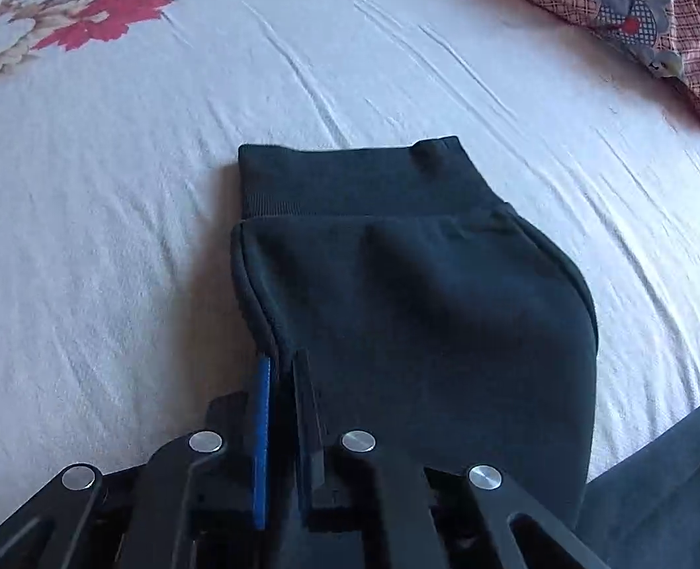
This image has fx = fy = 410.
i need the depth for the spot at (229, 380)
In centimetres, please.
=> 13.6
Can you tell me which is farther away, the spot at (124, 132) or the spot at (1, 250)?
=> spot at (124, 132)
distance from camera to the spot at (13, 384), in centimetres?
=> 11.3
